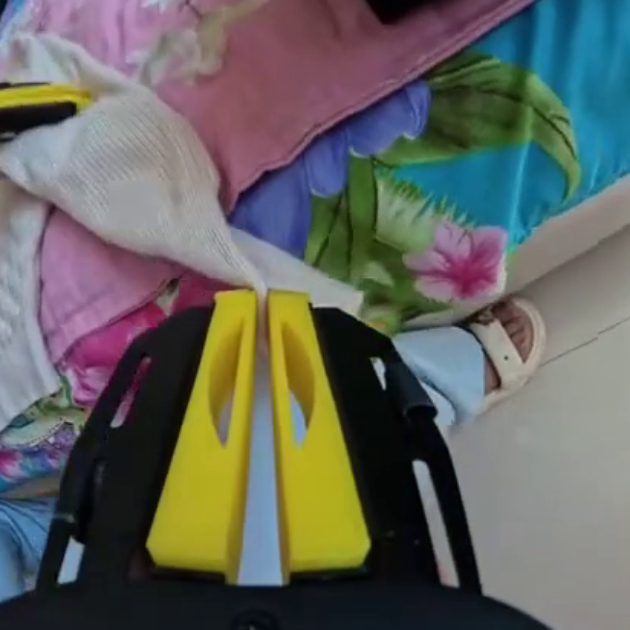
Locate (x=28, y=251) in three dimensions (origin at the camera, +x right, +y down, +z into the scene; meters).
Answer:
(-0.288, -0.063, 0.370)

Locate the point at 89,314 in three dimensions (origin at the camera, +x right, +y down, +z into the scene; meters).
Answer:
(-0.189, 0.001, 0.330)

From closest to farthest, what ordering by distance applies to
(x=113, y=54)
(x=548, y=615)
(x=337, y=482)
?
(x=337, y=482) < (x=113, y=54) < (x=548, y=615)

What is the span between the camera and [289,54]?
0.779 feet

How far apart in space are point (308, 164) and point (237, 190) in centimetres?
4.7

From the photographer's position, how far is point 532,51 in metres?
0.187

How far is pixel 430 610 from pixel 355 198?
0.714 ft

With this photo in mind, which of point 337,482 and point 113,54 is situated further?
point 113,54

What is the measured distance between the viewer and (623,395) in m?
0.626

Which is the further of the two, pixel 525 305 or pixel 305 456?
pixel 525 305

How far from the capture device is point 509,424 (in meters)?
0.705

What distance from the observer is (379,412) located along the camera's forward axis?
8.4 cm

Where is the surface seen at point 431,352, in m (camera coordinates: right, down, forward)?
(0.161, 0.052, 0.585)

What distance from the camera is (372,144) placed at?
226 mm

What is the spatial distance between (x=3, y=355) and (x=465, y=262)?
47.1cm

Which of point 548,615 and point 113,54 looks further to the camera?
point 548,615

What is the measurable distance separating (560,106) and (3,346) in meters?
0.541

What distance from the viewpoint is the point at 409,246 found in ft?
0.834

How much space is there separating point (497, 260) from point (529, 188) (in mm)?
48

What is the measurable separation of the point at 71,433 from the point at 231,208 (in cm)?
35.5

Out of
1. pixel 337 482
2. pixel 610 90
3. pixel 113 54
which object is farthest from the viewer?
pixel 113 54

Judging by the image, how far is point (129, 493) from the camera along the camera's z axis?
6.4 cm

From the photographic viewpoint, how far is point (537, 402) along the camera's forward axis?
691mm
